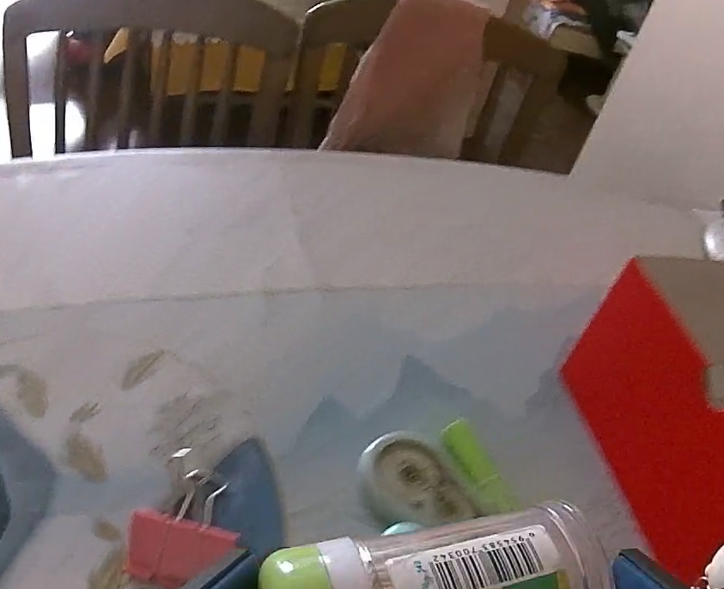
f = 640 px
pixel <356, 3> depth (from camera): 35.5 inches
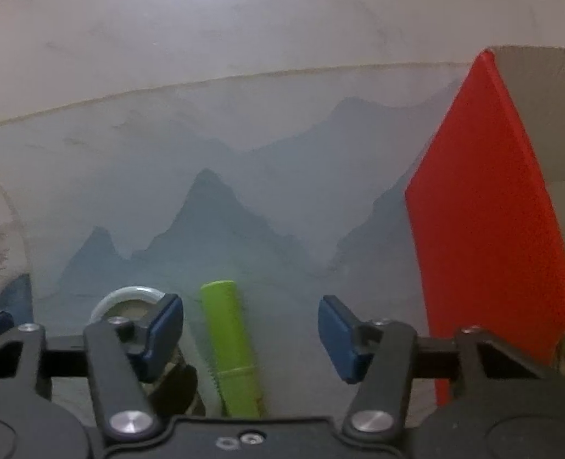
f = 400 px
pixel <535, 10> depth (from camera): 10.7 inches
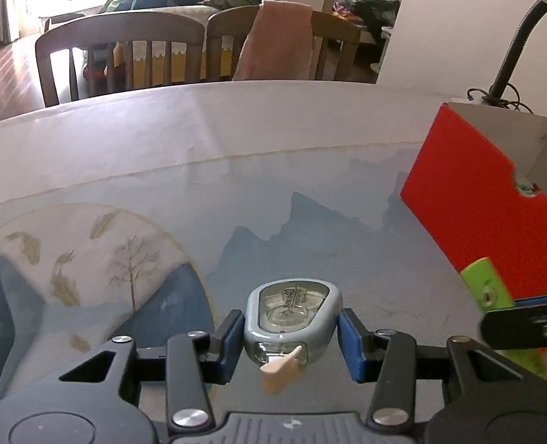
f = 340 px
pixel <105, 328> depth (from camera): 7.5 inches
